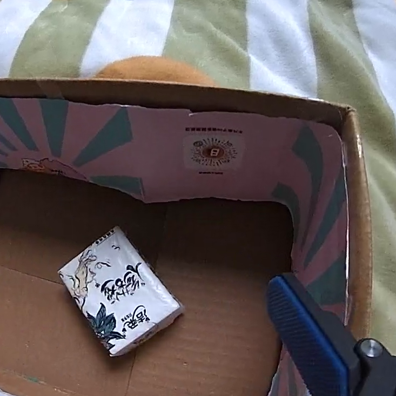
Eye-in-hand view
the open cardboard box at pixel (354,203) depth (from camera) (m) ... 0.105
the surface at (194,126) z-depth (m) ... 0.139
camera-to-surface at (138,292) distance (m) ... 0.164
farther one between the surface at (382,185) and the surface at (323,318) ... surface at (382,185)
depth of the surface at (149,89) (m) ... 0.125
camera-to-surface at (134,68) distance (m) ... 0.217
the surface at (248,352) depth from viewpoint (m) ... 0.170
